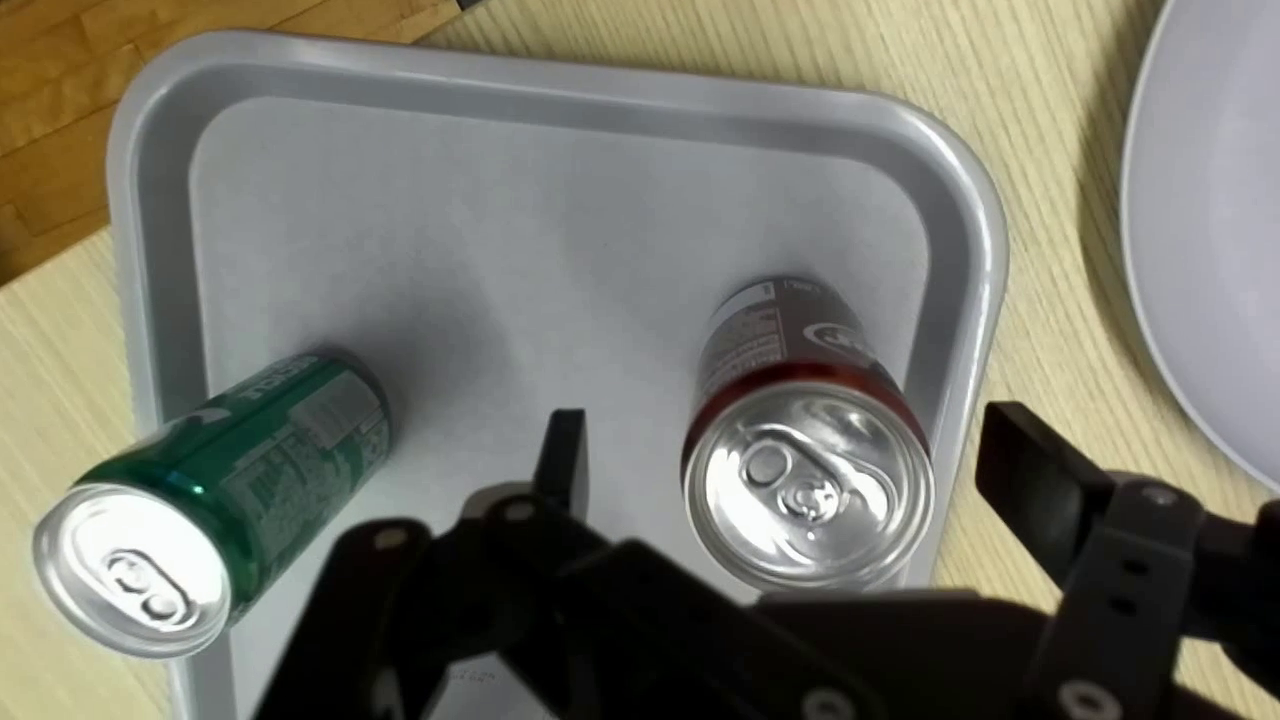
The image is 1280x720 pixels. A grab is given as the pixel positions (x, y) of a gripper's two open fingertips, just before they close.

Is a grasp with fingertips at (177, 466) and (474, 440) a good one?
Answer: No

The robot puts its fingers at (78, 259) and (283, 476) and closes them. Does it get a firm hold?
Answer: No

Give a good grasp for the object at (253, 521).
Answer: [[118, 406], [302, 609]]

